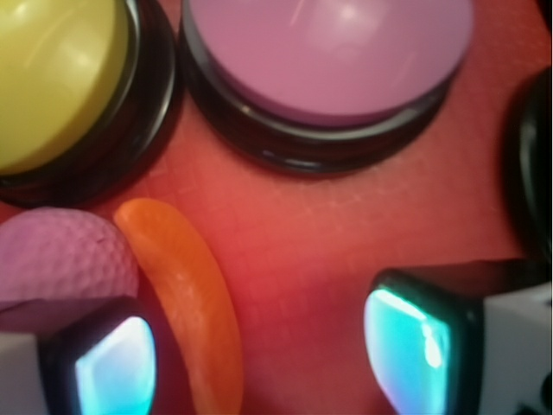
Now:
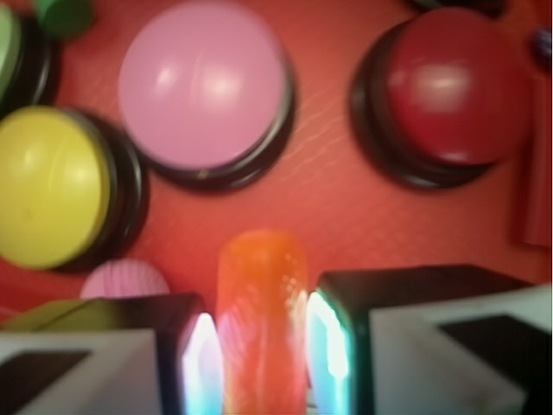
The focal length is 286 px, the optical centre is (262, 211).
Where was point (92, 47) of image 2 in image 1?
out of view
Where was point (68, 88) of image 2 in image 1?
out of view
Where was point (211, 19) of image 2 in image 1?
out of view
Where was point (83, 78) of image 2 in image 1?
out of view
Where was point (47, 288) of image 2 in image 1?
out of view
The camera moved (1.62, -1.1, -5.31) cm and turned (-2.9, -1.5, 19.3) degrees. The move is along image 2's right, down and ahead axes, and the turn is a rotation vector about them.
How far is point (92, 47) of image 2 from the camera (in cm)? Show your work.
In image 1: out of view, so can't triangulate
Depth by eye ≈ 14.0 cm
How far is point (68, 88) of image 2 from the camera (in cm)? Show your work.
In image 1: out of view, so can't triangulate
Depth by eye ≈ 14.0 cm
